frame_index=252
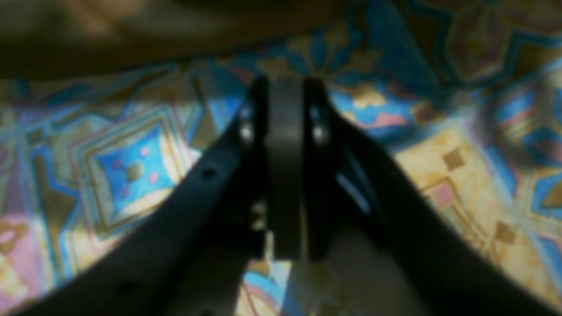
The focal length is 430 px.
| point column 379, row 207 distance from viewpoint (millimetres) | 73 |
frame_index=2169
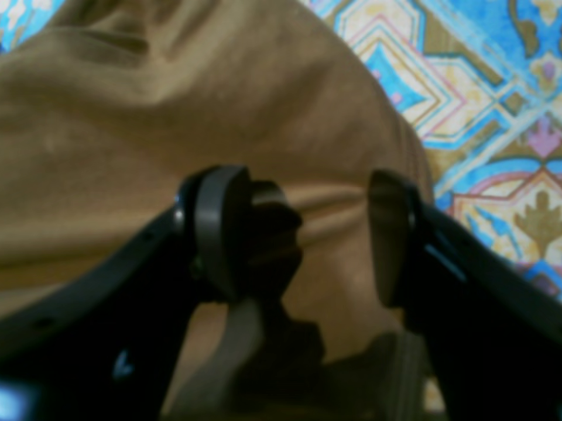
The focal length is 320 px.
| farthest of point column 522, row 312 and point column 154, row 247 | point column 154, row 247 |
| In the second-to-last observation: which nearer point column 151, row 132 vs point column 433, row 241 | point column 433, row 241 |
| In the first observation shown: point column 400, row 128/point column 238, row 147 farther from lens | point column 400, row 128 |
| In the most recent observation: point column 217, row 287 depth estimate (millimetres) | 92 |
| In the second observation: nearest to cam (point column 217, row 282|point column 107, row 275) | point column 107, row 275 |
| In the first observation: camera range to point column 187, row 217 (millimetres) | 72 |
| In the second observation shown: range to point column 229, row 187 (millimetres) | 88 |
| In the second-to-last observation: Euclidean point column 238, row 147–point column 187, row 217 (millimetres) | 22 |
